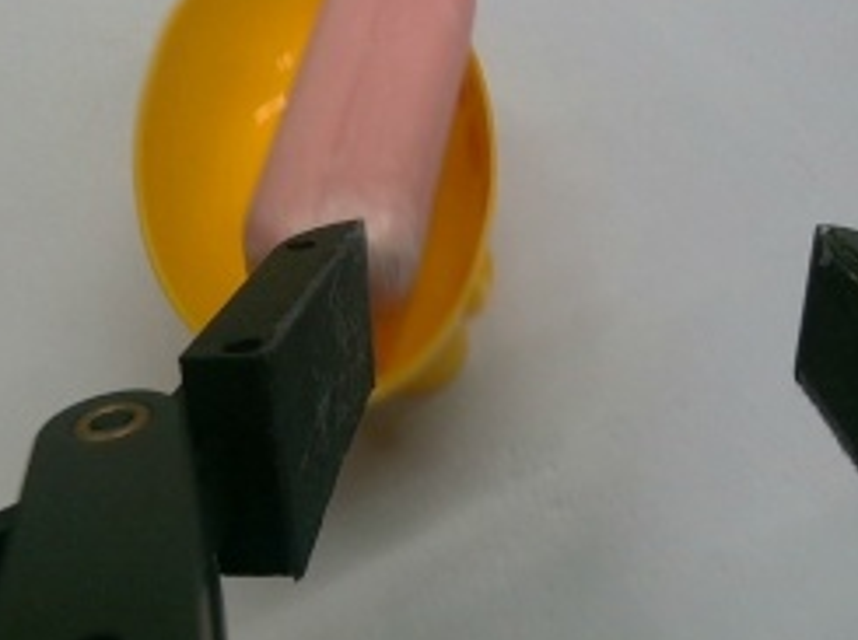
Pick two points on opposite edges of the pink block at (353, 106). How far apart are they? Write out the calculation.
Real size ≈ 3.0 cm
Edges: (295, 87), (445, 137)
Size in pixels = √((445 - 295)² + (137 - 87)²) = 158 px
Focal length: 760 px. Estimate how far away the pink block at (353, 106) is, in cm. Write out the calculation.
Depth = focal length · real size / size in pixels = 760 · 3.0 / 158 = 14.4 cm
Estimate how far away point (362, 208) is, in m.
0.132
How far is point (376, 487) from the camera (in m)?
0.174
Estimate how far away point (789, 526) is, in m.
0.179
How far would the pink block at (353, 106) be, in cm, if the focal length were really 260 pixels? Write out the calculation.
Depth = focal length · real size / size in pixels = 260 · 3.0 / 158 = 4.9 cm
